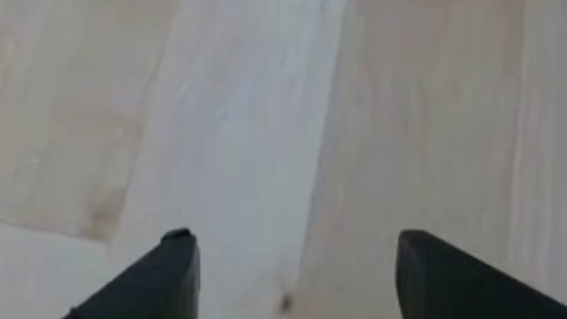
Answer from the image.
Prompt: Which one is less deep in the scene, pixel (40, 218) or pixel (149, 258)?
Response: Pixel (149, 258).

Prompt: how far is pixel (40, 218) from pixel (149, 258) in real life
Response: ~7.9 cm.

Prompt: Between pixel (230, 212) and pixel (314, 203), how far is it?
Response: ~2.1 cm.

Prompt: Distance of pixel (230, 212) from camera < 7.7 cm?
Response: No.

